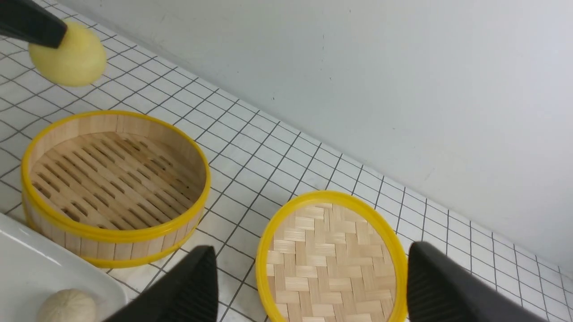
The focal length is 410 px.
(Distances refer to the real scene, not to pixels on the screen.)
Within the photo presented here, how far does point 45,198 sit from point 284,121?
47.2 cm

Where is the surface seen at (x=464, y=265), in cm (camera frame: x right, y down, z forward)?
(29.5, 17.1, 71.4)

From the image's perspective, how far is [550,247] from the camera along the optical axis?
2.601ft

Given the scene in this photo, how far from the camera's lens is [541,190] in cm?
73.7

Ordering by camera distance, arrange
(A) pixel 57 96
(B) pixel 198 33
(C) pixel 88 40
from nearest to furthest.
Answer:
(C) pixel 88 40 → (A) pixel 57 96 → (B) pixel 198 33

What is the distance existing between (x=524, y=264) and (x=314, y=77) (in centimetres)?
53.5

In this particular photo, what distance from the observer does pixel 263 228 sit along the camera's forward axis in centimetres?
61.9

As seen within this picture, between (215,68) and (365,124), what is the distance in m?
0.33

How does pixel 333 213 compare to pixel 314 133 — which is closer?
pixel 333 213

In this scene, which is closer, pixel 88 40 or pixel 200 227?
pixel 88 40

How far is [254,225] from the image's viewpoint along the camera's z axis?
0.62 meters

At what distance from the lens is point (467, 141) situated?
73.6 centimetres

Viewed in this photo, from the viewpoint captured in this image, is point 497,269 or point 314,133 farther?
point 314,133

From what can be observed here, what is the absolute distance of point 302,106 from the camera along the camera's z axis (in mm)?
819

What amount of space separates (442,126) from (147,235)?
0.54 meters

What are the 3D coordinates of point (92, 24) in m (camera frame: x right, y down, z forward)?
(-0.433, -0.307, 0.871)

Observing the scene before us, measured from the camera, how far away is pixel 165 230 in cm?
48.6

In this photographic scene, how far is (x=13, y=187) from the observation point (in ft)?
1.72

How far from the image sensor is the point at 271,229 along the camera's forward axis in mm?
550

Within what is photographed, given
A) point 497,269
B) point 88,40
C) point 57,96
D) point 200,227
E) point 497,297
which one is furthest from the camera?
point 497,269

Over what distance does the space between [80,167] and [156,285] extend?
0.53 m

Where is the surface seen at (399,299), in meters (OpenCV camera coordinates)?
(0.145, 0.183, 0.568)

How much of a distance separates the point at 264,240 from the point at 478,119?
43.7 cm
